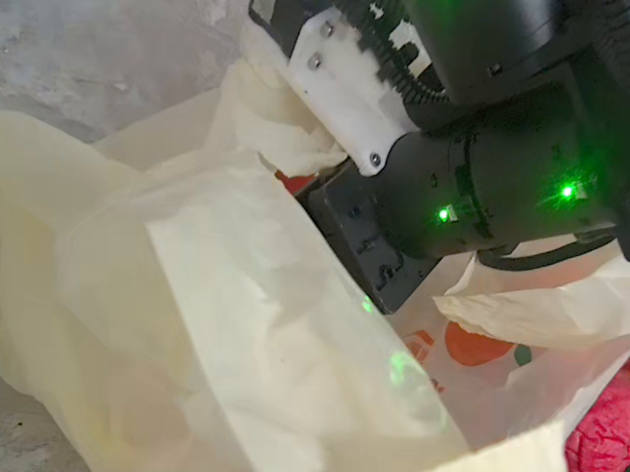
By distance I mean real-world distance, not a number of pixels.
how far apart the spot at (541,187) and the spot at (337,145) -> around 110 mm
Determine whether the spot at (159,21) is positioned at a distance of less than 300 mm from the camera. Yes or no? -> no
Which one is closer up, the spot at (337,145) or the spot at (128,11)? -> the spot at (337,145)
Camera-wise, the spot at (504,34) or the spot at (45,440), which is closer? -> the spot at (504,34)
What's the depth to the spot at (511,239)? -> around 244 mm
